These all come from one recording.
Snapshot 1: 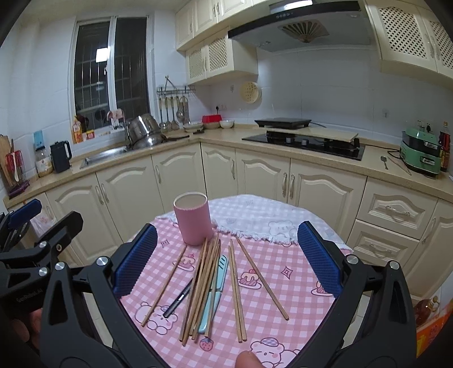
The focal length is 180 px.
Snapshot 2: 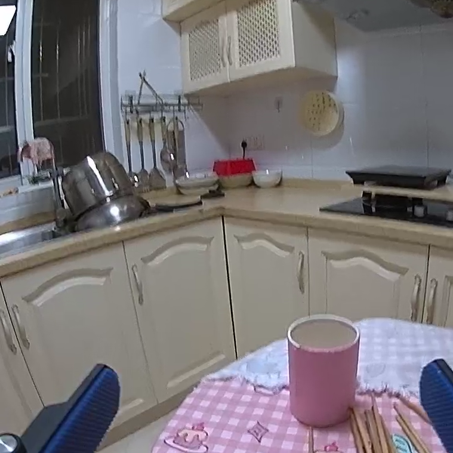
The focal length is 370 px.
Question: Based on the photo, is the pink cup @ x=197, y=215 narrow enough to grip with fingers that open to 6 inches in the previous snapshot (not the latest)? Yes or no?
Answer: yes

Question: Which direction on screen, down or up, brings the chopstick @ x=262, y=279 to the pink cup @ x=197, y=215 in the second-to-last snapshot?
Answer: up

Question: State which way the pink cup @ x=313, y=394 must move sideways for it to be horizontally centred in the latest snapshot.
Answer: left

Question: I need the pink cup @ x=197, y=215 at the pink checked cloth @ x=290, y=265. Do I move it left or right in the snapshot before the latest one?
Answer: right

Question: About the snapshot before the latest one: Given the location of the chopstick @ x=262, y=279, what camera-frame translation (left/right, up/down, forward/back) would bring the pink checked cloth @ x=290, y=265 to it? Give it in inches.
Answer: 2.6 to the left, then 0.5 down, then 1.0 back

